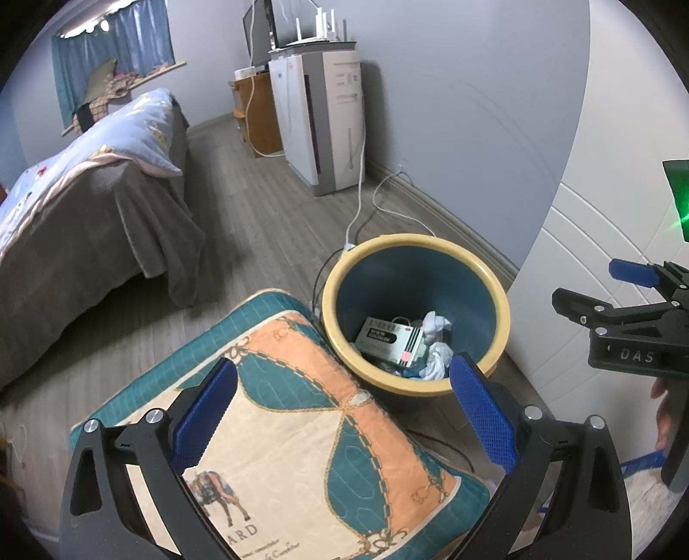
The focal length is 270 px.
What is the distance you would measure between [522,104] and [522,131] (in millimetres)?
64

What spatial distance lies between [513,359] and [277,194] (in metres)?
1.018

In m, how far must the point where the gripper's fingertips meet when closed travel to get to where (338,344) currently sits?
0.172

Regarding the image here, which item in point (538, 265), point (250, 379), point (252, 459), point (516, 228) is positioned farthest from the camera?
point (516, 228)

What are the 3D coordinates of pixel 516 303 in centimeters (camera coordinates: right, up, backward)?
(34.7, -3.8, -45.7)

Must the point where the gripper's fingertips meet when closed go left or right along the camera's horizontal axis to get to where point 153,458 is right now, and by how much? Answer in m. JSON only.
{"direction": "left", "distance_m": 0.050}

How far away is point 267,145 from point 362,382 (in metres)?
1.447

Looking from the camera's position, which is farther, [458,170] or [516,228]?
[458,170]

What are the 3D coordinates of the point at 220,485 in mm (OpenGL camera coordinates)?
(-147, -237, -220)

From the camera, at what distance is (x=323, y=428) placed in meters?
0.263

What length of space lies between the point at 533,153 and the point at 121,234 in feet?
3.246

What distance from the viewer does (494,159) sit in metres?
0.526

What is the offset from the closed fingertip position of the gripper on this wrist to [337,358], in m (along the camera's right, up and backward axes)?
(-0.010, -0.061, -0.207)

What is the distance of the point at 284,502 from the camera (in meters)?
0.208

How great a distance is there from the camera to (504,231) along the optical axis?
1.970 feet

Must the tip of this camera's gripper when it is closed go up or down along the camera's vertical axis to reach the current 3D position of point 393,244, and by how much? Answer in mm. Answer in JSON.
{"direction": "up", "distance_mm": 98}

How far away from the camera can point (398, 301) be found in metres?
0.498

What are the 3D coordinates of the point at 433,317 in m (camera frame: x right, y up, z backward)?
(0.165, -0.062, -0.474)

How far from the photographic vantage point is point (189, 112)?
2.058 meters

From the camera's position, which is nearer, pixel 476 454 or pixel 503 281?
pixel 476 454

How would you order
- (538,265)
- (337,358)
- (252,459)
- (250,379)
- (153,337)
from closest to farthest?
(252,459) → (250,379) → (337,358) → (538,265) → (153,337)

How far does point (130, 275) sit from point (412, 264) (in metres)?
0.726

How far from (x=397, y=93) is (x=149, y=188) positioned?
79.7 cm

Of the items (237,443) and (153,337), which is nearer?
(237,443)

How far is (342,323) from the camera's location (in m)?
0.414

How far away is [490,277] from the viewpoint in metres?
0.353

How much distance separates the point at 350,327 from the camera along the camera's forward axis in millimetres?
469
